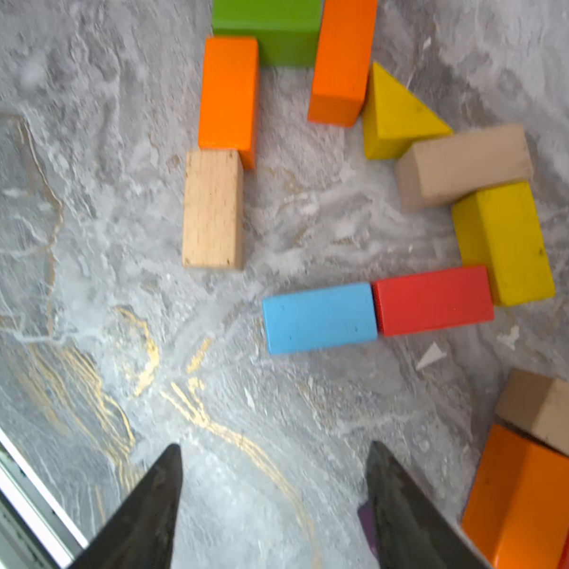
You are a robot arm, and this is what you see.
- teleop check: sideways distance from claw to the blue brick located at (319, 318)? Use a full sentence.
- Seen from the wrist camera, the blue brick located at (319, 318) is offset from the fingertips by 2.1 centimetres right.
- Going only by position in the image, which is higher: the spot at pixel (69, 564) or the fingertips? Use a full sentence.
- The fingertips are higher in the image.
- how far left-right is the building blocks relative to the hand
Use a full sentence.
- With respect to the gripper tips, the lateral displacement of the building blocks is 8.0 centimetres right.
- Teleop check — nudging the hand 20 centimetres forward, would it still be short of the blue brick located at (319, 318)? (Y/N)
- N.
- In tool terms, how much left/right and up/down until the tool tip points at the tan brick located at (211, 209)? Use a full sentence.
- In the wrist camera view, aligning the jaws with the tan brick located at (211, 209) takes a move of 3.6 centimetres left and 4.4 centimetres up.
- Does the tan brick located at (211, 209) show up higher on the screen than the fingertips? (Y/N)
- Y.
